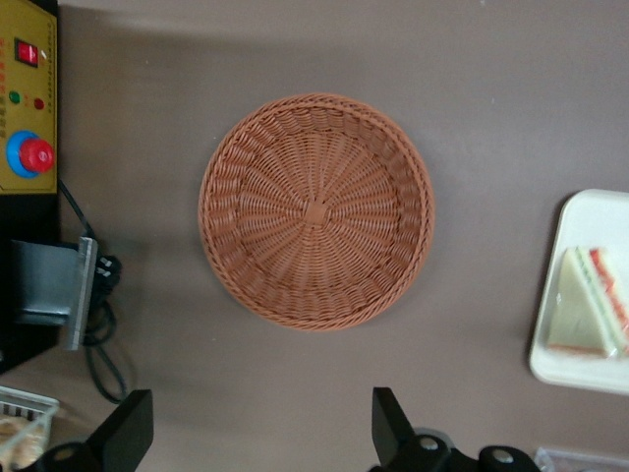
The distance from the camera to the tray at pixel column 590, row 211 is 50 centimetres.
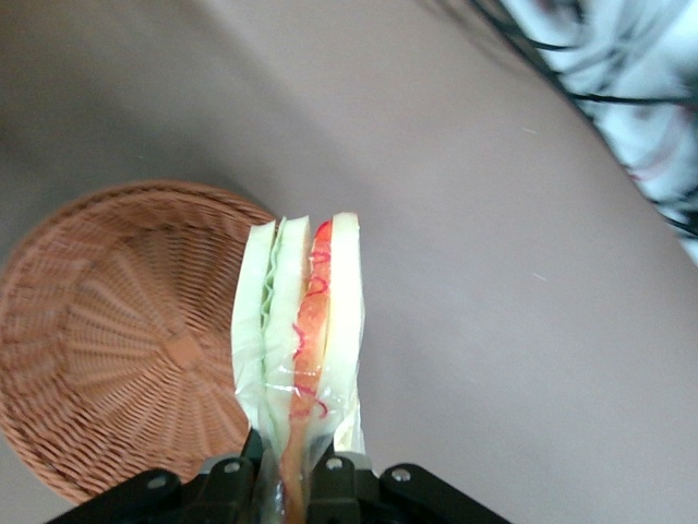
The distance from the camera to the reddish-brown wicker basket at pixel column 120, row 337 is 38 centimetres.
